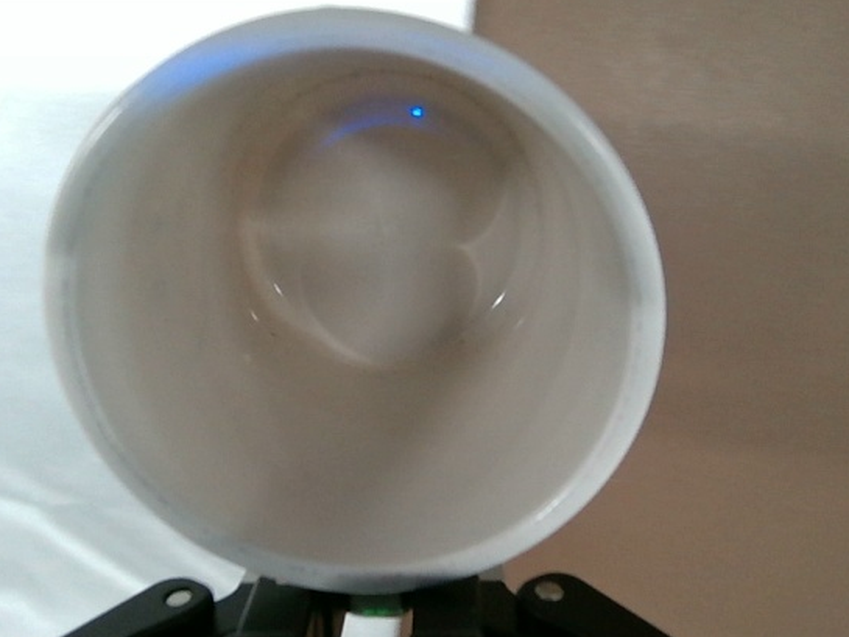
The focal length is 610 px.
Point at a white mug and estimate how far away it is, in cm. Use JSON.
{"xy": [359, 290], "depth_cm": 18.4}
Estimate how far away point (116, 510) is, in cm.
31.1
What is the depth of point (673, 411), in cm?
26.6
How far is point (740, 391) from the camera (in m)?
0.260
